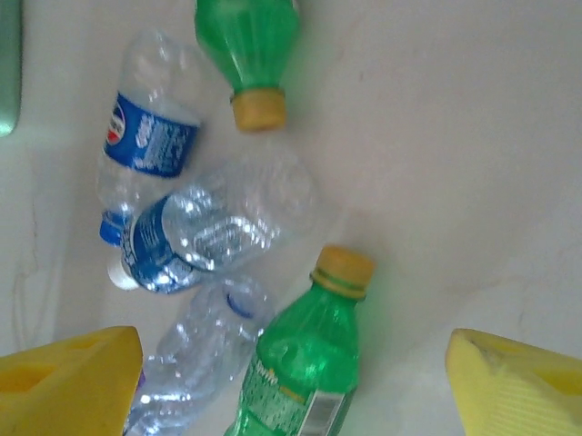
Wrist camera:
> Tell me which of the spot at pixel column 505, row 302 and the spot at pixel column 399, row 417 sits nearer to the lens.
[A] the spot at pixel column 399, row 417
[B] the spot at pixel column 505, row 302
B
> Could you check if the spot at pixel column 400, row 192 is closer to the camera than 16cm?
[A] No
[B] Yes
A
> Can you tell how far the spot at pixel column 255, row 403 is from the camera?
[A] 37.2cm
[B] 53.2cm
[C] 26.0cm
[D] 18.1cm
D
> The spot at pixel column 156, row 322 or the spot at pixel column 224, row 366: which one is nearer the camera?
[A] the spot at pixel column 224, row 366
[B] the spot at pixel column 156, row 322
A
